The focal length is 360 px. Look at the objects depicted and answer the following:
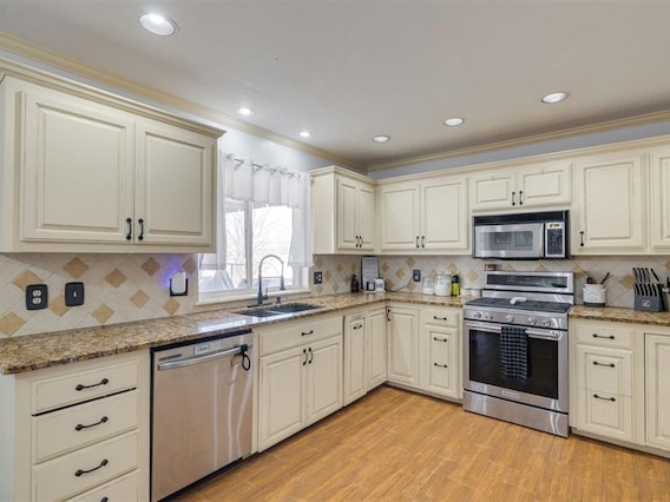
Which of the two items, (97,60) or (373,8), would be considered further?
(97,60)

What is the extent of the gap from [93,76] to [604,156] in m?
3.75

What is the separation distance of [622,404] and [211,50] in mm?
3585

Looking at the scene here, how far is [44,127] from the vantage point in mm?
1788

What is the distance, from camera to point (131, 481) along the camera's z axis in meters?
1.82

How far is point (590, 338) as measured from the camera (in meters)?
2.69

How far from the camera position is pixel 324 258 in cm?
396

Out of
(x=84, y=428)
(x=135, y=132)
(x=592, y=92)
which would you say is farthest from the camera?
(x=592, y=92)

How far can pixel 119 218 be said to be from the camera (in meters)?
2.05

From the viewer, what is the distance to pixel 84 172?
6.29 feet

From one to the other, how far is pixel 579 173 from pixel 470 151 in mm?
1136

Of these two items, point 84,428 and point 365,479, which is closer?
point 84,428

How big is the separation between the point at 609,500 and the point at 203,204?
3.03 metres

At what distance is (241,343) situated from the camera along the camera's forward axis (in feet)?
7.58

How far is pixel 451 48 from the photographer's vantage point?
2.01m

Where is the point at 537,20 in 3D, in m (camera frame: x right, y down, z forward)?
(0.99, -1.13, 1.76)

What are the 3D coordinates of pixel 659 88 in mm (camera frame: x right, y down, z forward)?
(2254, -1124, 2487)

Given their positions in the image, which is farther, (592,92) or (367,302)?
(367,302)

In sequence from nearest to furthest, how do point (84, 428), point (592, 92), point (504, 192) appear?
1. point (84, 428)
2. point (592, 92)
3. point (504, 192)

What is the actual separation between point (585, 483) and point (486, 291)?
178 centimetres

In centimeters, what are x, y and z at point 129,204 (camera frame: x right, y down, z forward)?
(-120, -27, 209)

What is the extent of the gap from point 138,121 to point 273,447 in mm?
2354

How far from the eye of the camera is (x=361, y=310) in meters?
3.42
